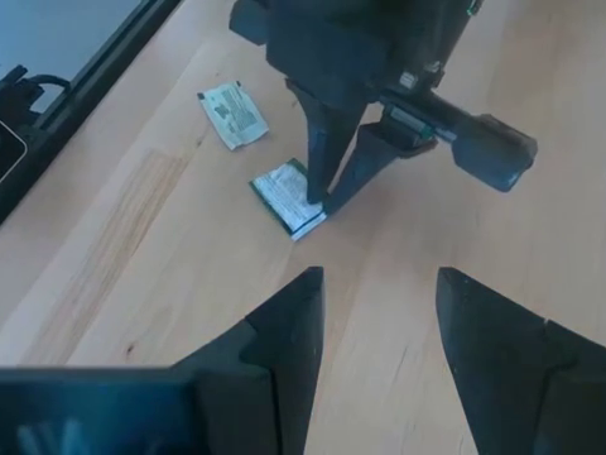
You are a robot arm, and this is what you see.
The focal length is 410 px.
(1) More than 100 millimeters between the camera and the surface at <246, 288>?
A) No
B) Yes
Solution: B) Yes
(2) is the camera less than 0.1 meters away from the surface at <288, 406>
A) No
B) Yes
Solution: B) Yes
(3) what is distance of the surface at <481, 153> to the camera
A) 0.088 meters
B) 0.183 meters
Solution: B) 0.183 meters
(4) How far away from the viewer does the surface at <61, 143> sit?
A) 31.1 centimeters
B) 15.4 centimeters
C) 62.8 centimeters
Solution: A) 31.1 centimeters
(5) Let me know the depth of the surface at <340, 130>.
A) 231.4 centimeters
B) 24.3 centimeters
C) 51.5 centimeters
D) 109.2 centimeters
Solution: B) 24.3 centimeters
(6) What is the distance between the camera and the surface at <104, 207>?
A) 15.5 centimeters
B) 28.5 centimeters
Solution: B) 28.5 centimeters
